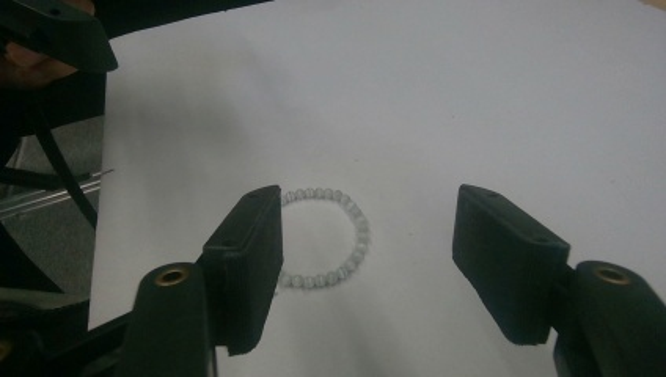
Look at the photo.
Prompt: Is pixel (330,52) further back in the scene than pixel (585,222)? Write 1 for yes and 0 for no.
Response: 1

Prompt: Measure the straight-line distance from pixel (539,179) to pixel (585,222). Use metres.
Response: 0.033 m.

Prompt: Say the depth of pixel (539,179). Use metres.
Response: 0.202 m.

